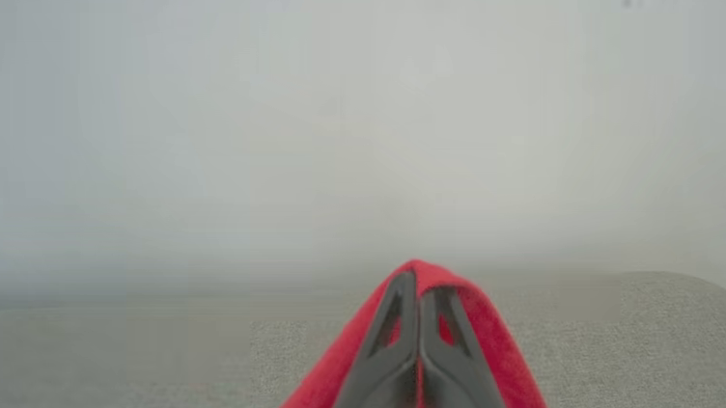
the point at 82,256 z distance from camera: 543 millimetres
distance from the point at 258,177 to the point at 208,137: 56 millimetres
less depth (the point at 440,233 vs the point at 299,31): the point at 299,31
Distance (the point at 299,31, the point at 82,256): 342 millimetres
